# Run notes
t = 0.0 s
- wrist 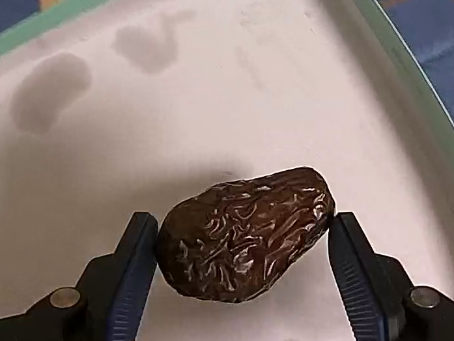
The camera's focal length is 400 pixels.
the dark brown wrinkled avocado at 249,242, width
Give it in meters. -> 0.034 meters.
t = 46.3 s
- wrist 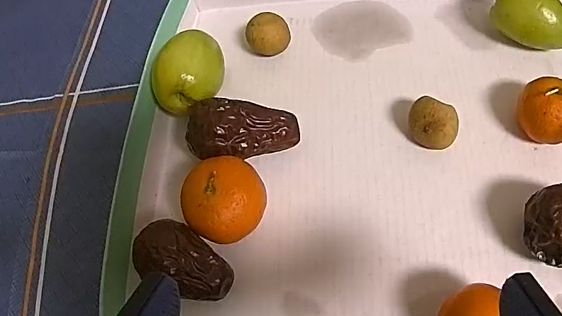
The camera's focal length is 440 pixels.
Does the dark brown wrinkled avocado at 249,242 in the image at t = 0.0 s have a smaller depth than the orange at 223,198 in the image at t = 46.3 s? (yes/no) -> Yes.
